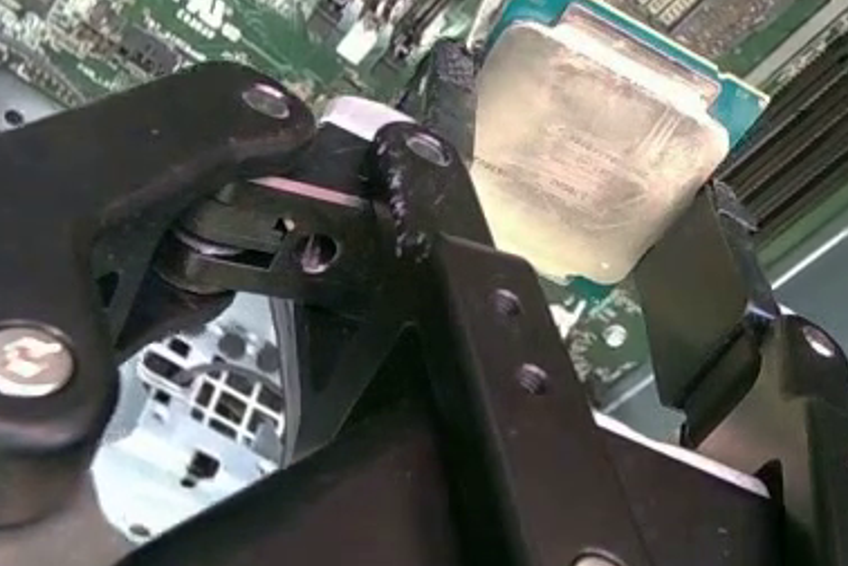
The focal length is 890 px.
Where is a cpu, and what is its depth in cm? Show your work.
Position in the image: (591, 129)
Endpoints: (476, 79), (685, 202)
Size in the image = √((685 − 476)² + (202 − 79)²) = 243 px
Actual size ≈ 4.1 cm
Depth = focal length × actual size ÷ size in the image = 890 × 4.1 ÷ 243 = 15.0 cm
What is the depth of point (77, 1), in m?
0.242
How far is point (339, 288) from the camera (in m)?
0.108
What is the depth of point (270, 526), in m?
0.062
